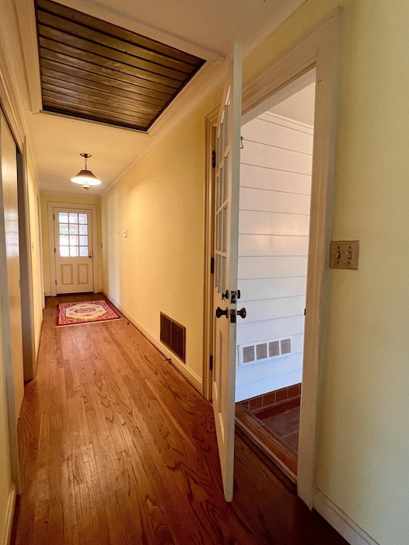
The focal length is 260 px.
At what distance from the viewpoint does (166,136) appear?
266cm

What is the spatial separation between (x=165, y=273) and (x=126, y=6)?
79.8 inches

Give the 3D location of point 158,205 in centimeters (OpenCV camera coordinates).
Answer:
(-53, -75, 290)

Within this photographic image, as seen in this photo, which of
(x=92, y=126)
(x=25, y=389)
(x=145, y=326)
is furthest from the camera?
(x=145, y=326)

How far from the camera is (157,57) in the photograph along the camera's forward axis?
163cm

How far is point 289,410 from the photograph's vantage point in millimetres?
2496

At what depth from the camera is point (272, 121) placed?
2.28 m

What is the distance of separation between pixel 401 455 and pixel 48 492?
1.55 meters

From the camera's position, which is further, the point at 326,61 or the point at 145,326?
the point at 145,326

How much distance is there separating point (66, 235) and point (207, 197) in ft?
16.3

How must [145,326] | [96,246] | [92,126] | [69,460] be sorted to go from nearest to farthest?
[69,460] → [92,126] → [145,326] → [96,246]

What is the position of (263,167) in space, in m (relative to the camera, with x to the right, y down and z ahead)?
(0.50, -0.91, 2.29)

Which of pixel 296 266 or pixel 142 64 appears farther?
pixel 296 266

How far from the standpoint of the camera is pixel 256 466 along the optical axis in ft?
4.98

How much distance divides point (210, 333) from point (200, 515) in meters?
1.04

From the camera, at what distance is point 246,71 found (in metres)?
1.58

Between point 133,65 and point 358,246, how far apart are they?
1.80 m

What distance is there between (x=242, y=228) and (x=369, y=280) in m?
1.30

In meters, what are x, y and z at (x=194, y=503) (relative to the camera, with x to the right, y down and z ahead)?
(-0.05, 1.09, 1.27)

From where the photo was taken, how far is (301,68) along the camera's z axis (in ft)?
4.06

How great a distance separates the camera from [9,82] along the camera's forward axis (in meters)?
1.49

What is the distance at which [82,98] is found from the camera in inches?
82.5

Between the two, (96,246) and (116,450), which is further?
(96,246)
